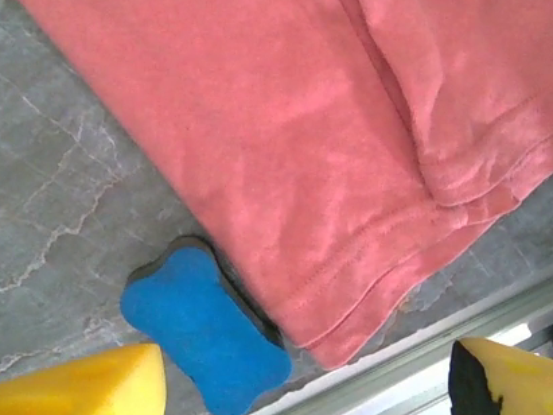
between the surface at (507, 128) and the surface at (167, 31) which is further from camera
the surface at (507, 128)
What's the camera's distance to the small blue block at pixel (205, 326), in cm?
roughly 20.1 cm
Checking: how far is the surface at (502, 156) from my camera right now, in cm?
roughly 22.5 cm
Less than 10 cm from the camera: is that where the surface at (390, 320) is? Write 1 for yes and 0 for no.
0
Give the depth of the surface at (263, 201) relative to the camera. In cm, please.
roughly 21.4 cm
So how far away from us is the surface at (77, 115) in this picture, in cm?
roughly 19.5 cm
Range to the surface at (483, 61), in cm?
roughly 21.5 cm
